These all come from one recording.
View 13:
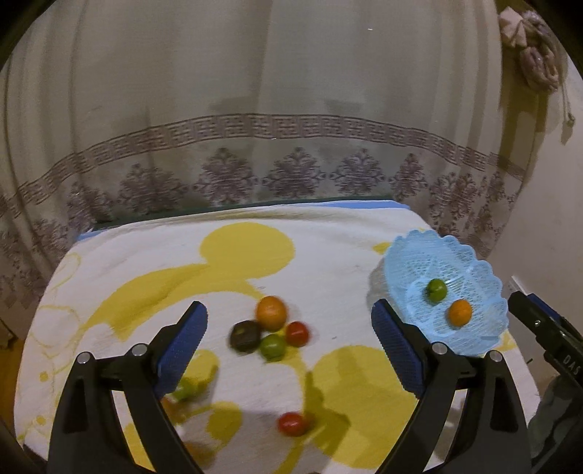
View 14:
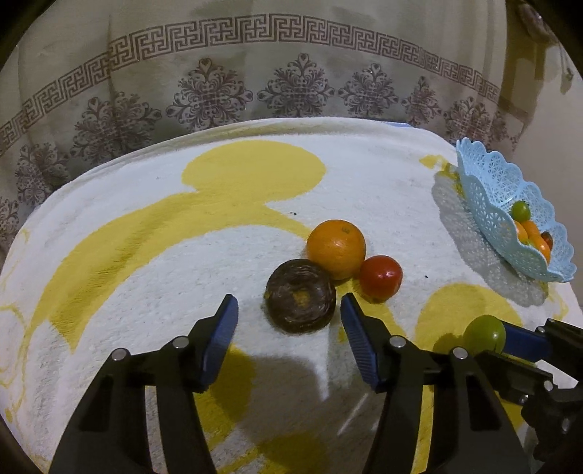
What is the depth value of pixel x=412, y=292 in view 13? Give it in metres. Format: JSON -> {"estimate_m": 0.283}
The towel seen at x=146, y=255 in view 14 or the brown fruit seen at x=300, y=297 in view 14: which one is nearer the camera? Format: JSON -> {"estimate": "brown fruit"}
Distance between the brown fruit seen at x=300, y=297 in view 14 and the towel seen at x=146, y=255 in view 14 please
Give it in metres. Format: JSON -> {"estimate_m": 0.119}
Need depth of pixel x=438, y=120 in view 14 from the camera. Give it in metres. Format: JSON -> {"estimate_m": 0.402}
